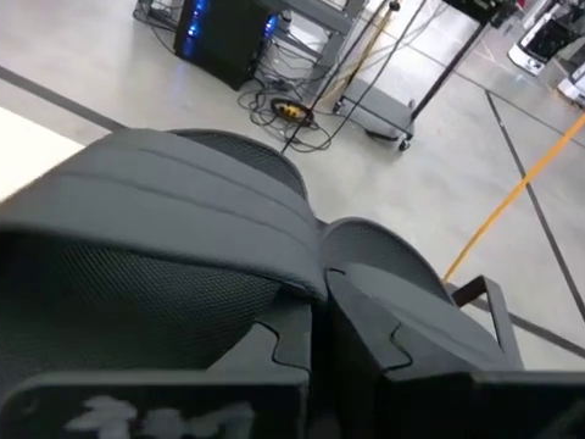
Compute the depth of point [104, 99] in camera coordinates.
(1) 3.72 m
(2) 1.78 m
(2) 1.78 m

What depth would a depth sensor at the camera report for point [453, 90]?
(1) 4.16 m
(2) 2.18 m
(1) 4.16 m

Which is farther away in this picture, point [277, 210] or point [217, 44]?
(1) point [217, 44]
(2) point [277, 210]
(1) point [217, 44]

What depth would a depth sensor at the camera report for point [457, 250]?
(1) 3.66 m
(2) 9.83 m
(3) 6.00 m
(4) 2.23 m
(4) 2.23 m

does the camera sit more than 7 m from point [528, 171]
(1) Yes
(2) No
(2) No

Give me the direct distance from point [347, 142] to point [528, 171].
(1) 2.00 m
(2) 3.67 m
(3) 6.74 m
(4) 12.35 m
(1) 2.00 m

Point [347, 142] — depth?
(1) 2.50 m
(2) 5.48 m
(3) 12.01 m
(1) 2.50 m

